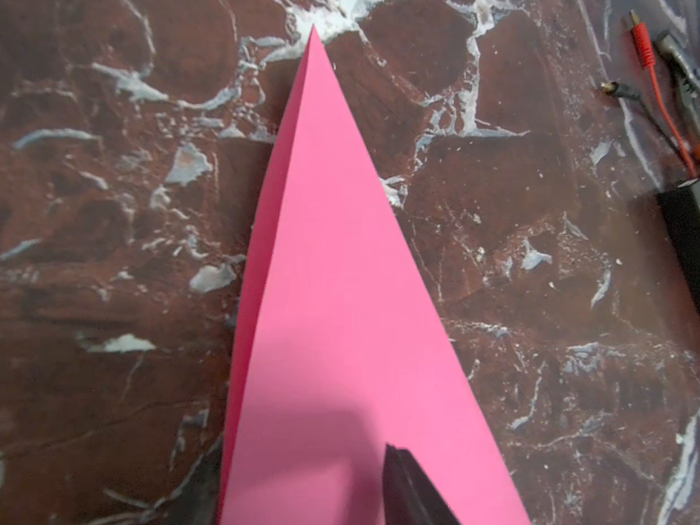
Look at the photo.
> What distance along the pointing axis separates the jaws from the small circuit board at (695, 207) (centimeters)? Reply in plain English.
In the gripper's forward direction, the gap from the tips to the small circuit board at (695, 207) measures 17.8 centimeters.
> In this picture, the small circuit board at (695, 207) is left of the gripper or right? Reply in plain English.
For alignment with the small circuit board at (695, 207), the direction of travel is right.
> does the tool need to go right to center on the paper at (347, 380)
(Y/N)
Y
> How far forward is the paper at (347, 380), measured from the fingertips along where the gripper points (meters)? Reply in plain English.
The axial distance from the jaws to the paper at (347, 380) is 0.016 meters.
